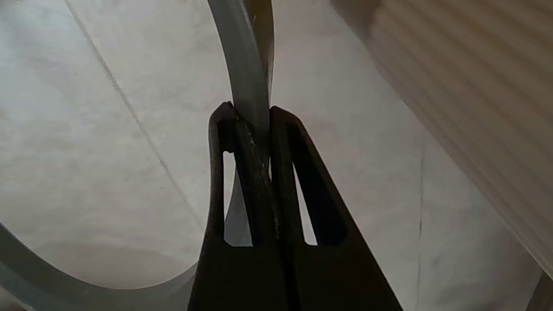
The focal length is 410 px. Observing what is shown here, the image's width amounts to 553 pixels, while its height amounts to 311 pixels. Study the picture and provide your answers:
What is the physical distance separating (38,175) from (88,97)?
0.390 ft

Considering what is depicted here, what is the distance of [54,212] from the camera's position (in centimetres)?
45.6

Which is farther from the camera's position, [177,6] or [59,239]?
[59,239]

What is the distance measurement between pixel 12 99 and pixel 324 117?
323mm

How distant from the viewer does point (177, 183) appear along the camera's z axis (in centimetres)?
47.9

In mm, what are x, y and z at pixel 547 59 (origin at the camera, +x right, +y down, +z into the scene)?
(114, -41, 184)

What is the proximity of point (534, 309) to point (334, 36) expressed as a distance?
87.6 centimetres

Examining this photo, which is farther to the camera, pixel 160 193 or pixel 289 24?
pixel 160 193

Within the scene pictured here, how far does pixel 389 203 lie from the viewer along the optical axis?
2.005 feet

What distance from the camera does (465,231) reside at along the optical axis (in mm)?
714

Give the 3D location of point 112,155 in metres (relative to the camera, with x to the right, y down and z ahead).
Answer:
(-0.180, 0.000, 0.425)

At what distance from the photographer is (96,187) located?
44.9 cm

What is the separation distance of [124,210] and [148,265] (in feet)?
0.396

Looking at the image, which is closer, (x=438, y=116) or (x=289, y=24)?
(x=438, y=116)

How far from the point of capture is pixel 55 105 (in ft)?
1.205

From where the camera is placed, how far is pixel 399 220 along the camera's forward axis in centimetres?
64.6

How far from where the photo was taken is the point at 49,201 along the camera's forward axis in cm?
44.4

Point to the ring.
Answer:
(245, 33)
